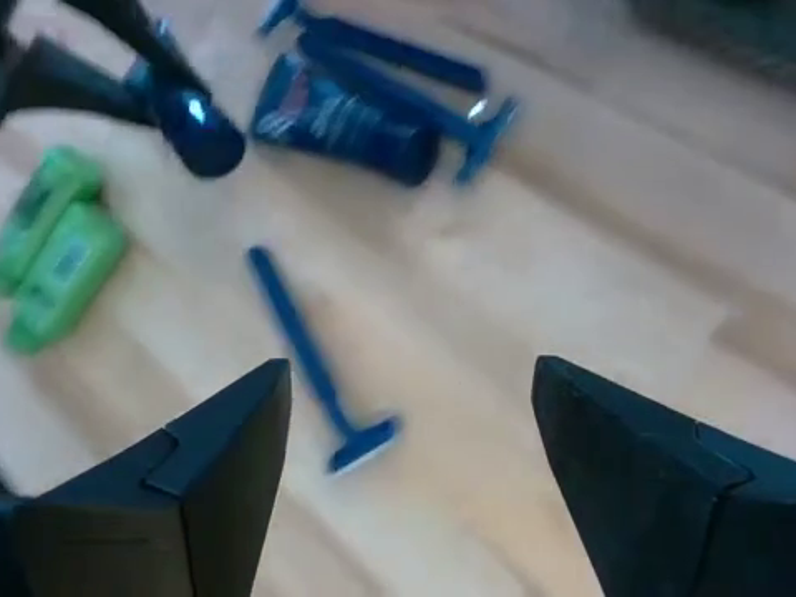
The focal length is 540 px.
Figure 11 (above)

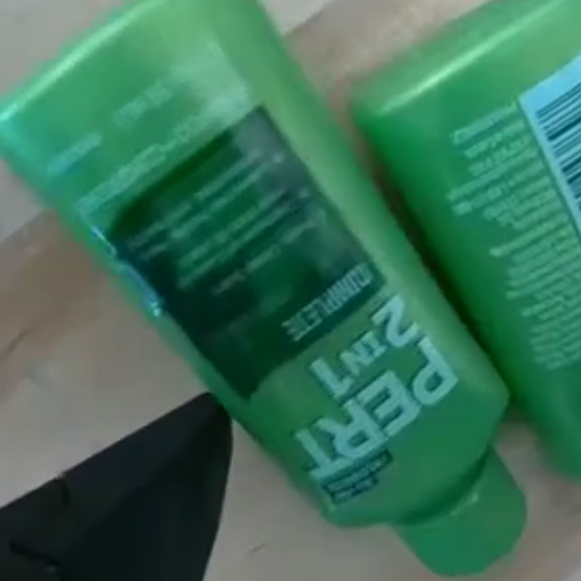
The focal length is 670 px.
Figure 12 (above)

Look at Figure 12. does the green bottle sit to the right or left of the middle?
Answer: left
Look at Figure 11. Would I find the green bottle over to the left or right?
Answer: left
